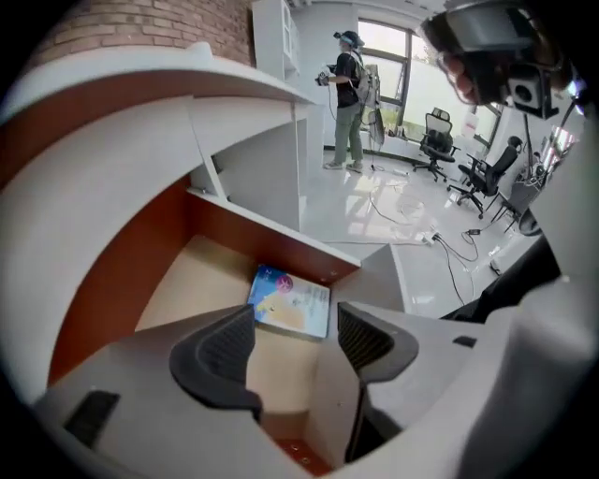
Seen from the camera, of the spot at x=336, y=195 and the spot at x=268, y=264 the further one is the spot at x=336, y=195.
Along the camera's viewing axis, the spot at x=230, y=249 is 9 in out.
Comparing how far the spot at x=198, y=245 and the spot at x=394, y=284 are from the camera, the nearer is the spot at x=394, y=284.
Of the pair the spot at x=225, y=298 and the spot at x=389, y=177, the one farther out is the spot at x=389, y=177.
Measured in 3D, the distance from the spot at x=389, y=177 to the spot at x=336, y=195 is 31 in.
